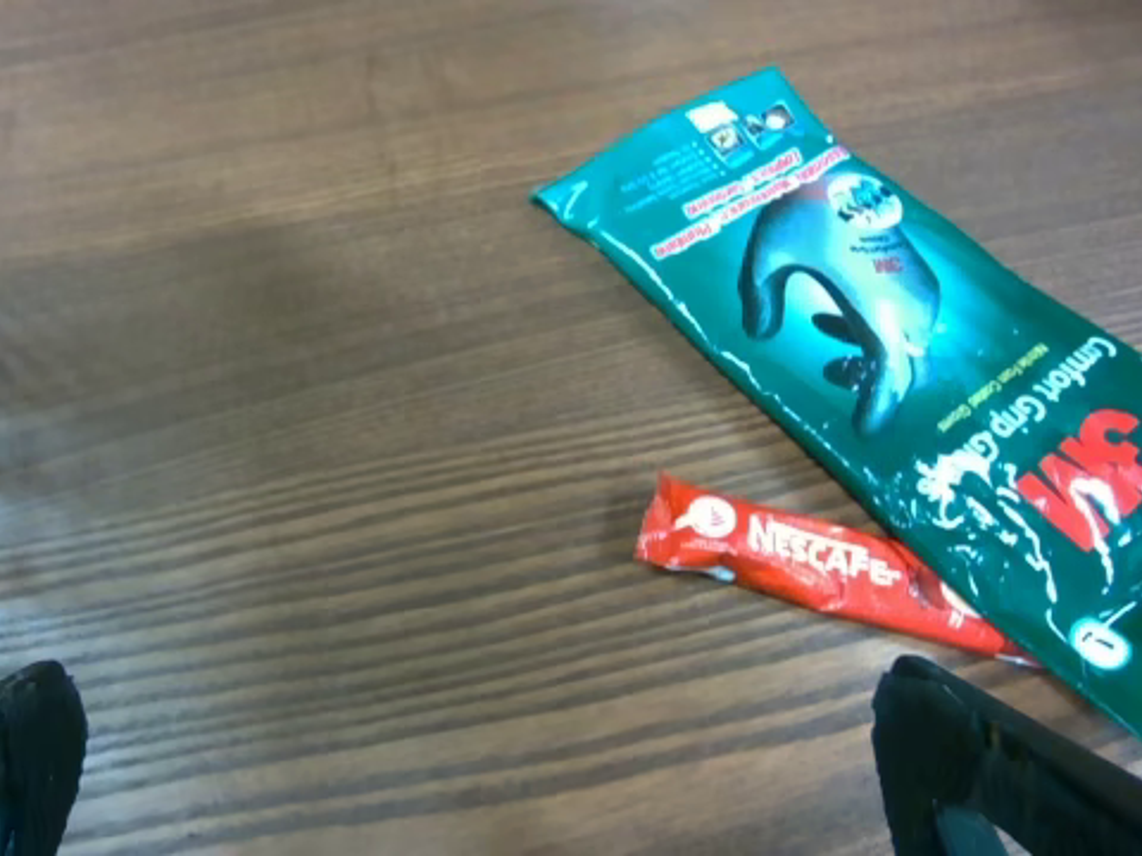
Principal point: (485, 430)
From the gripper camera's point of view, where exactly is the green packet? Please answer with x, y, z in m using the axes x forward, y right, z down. (0.262, 0.190, 0.009)
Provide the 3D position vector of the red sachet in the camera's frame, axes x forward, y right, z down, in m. (0.245, 0.113, 0.044)
